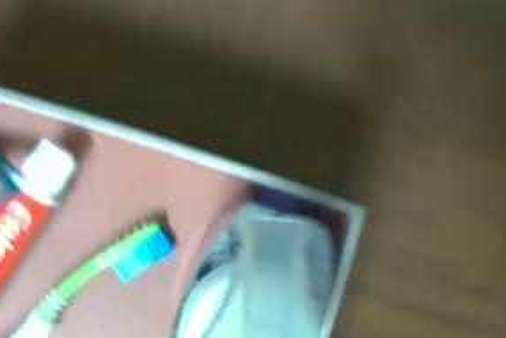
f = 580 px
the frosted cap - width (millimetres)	20
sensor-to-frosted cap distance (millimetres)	261
